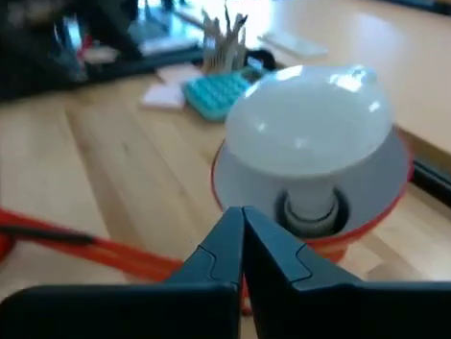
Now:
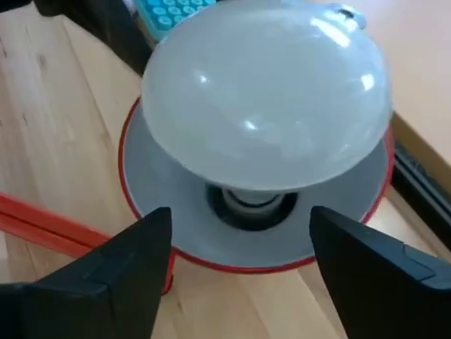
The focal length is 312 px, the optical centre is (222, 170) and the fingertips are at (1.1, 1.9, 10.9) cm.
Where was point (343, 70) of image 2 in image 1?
[354, 103]
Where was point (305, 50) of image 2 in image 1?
[328, 96]
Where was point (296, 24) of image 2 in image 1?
[320, 83]
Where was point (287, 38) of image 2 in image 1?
[315, 92]
